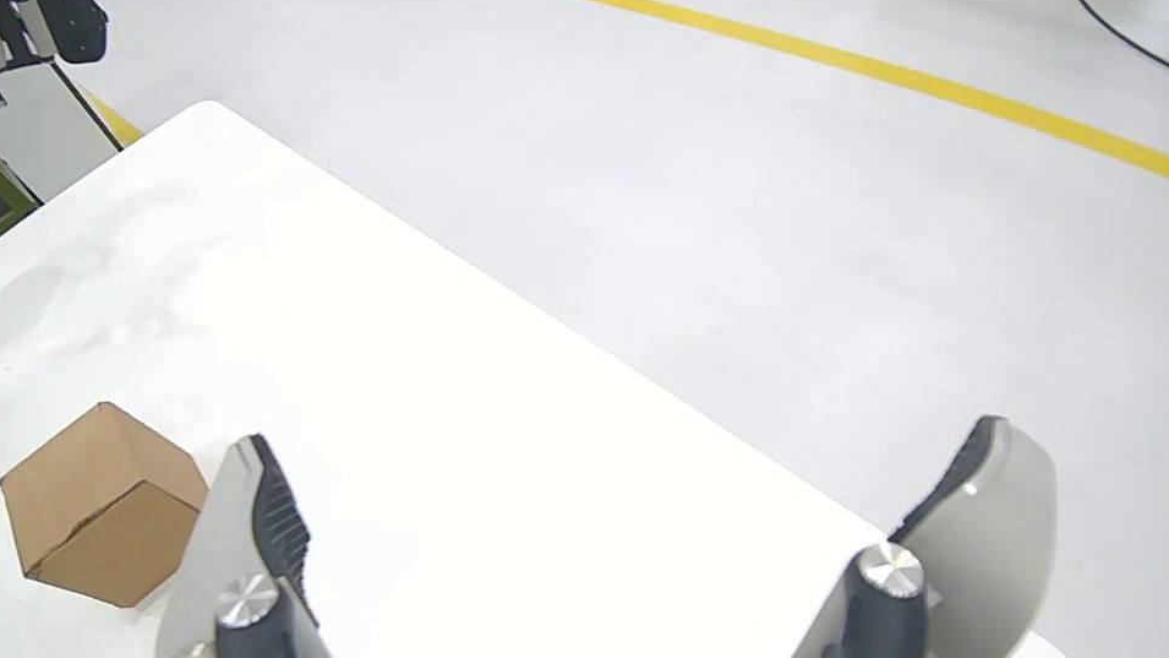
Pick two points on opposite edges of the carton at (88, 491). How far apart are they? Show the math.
Actual size ≈ 11.2 cm
Endpoints: (49, 441), (161, 583)
Size in pixels = √((161 − 49)² + (583 − 441)²) = 181 px
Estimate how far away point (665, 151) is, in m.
1.492
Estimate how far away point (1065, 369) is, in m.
1.034
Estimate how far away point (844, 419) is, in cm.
103.5
